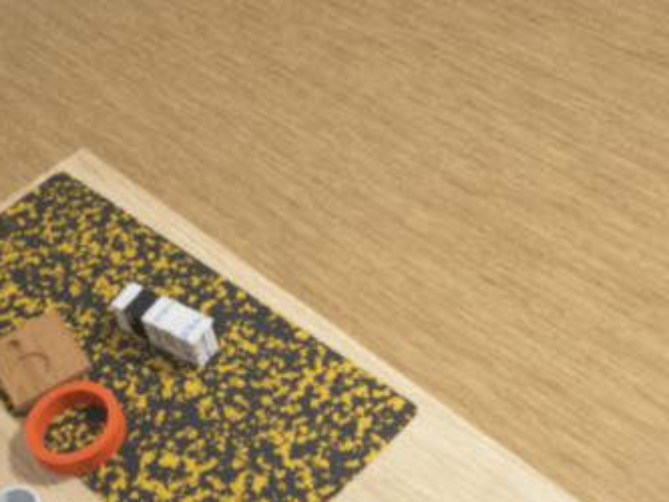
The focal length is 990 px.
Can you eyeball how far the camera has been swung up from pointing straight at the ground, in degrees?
44
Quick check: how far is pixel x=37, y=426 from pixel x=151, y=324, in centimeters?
15.4
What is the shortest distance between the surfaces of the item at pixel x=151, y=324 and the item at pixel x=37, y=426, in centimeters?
7.9
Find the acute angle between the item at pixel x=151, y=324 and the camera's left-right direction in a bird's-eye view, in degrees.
33
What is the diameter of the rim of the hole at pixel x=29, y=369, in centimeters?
4.4
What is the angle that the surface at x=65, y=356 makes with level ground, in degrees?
0
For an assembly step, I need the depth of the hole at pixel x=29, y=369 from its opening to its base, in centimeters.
0.4
